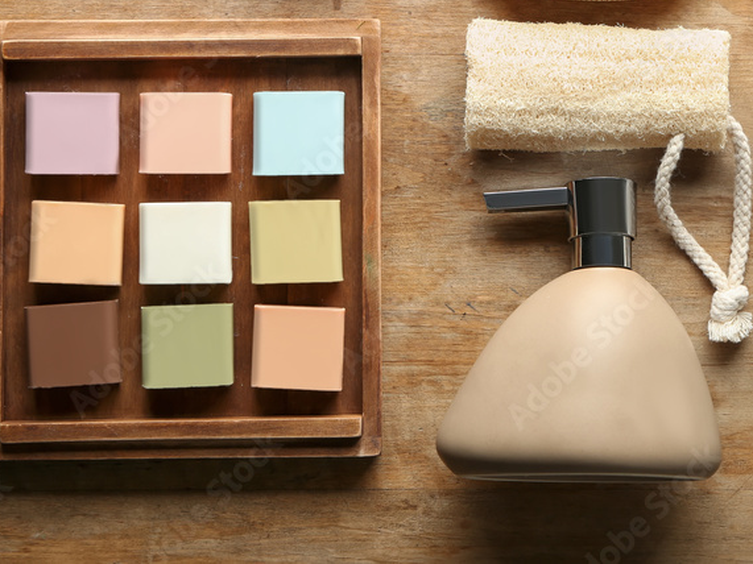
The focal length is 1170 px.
Prompt: At what distance from the camera does the surface at column 722, row 169 appear, in cm? Format: JSON
Response: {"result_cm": 64.2}

Prompt: At what distance from the camera does the natural loofah sponge seen at column 595, row 87 appear, in cm? Format: JSON
Response: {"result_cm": 60.6}

Prompt: At what distance from the camera does the white rope loop seen at column 740, row 245 appear, in cm? Format: JSON
Response: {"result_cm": 62.9}

Prompt: At what distance from the camera does the soap dispenser bottle seen at column 586, row 366 appear, in cm? Format: JSON
Response: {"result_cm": 55.2}

Prompt: At what distance from the camera does the wooden tray seen at column 180, row 71 appear, in cm? Format: JSON
Response: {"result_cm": 62.9}

Prompt: At what distance from the camera does the surface at column 542, row 9 appear, in cm? Format: JSON
Response: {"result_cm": 64.6}

Prompt: What is the depth value of the surface at column 264, row 405, in cm? Format: JSON
Response: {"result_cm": 62.4}

